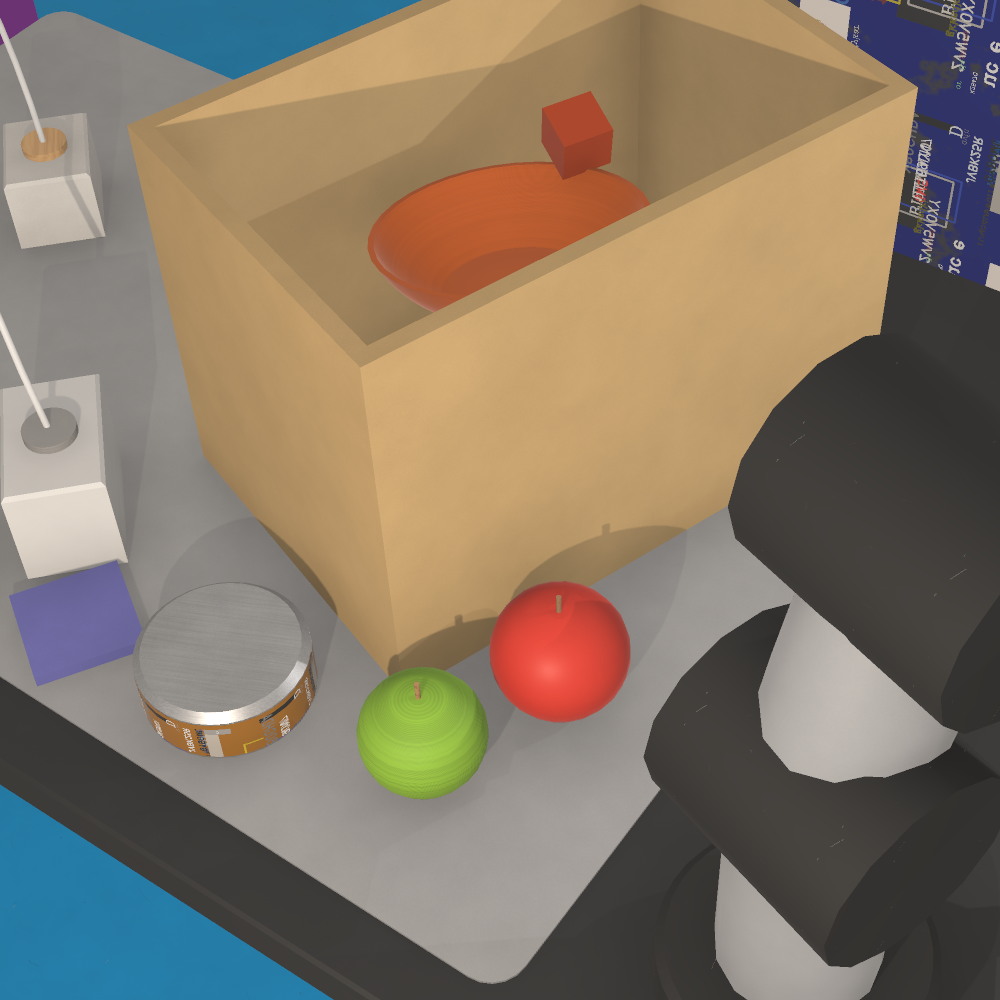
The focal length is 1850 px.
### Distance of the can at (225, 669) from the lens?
Looks like 0.866 metres.

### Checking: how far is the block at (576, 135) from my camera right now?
0.917 metres from the camera.

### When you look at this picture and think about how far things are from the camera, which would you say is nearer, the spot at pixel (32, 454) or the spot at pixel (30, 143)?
Pretty sure it's the spot at pixel (32, 454).

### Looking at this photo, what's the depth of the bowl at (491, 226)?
Roughly 0.952 metres from the viewpoint.

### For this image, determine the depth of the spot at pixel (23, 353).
I'd say 1.068 metres.

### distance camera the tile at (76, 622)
Approximately 0.924 metres.

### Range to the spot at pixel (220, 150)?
It's 0.874 metres away.

